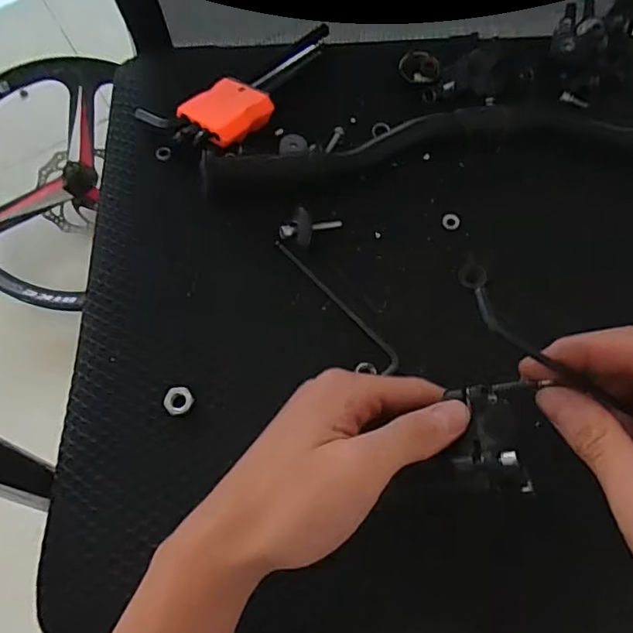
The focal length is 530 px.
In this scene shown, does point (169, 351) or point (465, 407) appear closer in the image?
point (465, 407)

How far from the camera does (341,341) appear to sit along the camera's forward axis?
0.35 meters

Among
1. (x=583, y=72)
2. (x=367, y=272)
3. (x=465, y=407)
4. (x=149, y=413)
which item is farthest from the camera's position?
(x=583, y=72)

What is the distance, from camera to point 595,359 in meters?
0.21

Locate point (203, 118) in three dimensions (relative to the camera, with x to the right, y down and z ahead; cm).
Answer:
(-8.1, -14.1, 38.0)

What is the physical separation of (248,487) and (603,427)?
14.2cm

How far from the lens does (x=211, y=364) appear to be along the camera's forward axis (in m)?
0.34

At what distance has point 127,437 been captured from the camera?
1.071ft

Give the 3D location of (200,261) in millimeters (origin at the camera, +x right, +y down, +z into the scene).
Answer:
(-80, -38, 369)

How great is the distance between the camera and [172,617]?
0.20m

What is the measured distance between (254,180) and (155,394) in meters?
0.16

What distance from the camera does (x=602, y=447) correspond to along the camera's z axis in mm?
203

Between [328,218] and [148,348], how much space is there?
0.499 ft

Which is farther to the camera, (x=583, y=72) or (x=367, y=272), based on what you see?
(x=583, y=72)

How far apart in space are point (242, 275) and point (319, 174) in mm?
96

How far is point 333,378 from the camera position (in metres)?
0.24

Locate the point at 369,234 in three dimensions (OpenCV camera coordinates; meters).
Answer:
(0.038, -0.058, 0.378)

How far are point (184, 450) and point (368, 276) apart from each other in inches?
6.46

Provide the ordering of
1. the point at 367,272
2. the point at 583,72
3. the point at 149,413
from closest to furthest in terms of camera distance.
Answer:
the point at 149,413 → the point at 367,272 → the point at 583,72

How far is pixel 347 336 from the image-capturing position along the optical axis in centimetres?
35.2

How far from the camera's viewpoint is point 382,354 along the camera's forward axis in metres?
0.35

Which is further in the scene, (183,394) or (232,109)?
(232,109)

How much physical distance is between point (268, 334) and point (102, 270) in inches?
5.12
